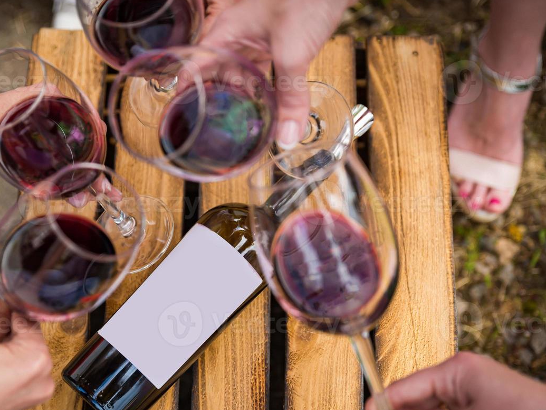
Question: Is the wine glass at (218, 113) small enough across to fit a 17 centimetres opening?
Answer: Yes

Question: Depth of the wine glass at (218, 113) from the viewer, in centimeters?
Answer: About 51.2 centimetres

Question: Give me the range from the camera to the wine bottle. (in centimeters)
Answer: About 54.8 centimetres

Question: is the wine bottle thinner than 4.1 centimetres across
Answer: No

